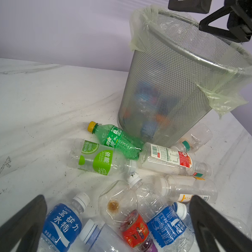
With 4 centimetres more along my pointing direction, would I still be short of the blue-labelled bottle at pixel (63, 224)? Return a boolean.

True

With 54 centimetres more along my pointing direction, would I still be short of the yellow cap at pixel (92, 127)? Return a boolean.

False

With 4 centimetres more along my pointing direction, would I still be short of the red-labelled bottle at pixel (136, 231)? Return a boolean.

True

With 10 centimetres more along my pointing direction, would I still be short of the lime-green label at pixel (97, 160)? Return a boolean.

True

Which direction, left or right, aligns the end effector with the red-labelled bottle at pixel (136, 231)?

To center on the red-labelled bottle at pixel (136, 231), the arm must translate right.

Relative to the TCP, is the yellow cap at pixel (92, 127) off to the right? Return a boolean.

False

